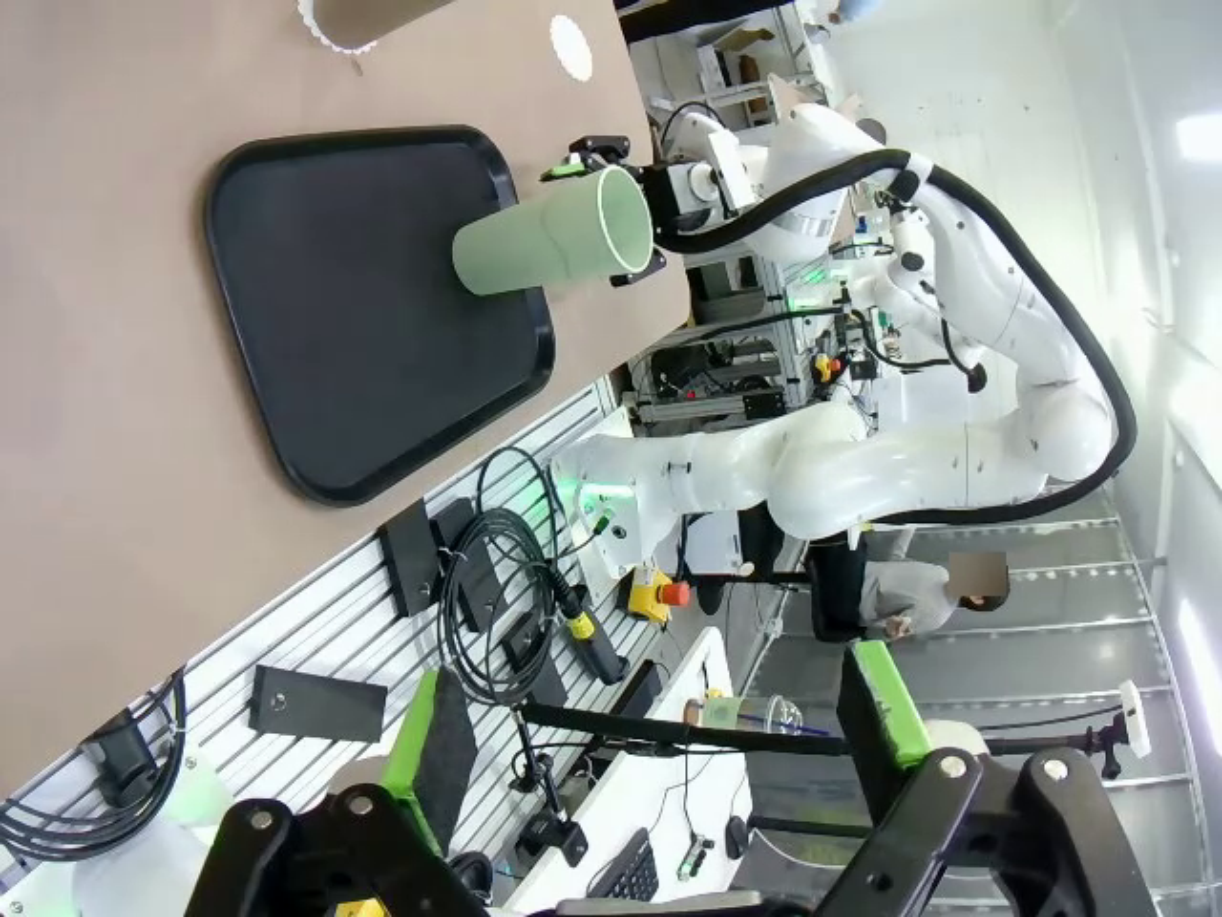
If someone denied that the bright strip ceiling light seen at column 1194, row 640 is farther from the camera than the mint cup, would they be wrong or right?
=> wrong
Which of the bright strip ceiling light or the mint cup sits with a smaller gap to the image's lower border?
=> the bright strip ceiling light
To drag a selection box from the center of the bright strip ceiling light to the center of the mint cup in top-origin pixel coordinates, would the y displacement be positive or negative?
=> negative
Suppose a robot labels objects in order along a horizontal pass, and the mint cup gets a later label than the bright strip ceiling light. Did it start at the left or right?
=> right
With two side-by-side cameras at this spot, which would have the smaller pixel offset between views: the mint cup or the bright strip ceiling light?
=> the bright strip ceiling light
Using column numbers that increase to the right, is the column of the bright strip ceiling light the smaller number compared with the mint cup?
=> no
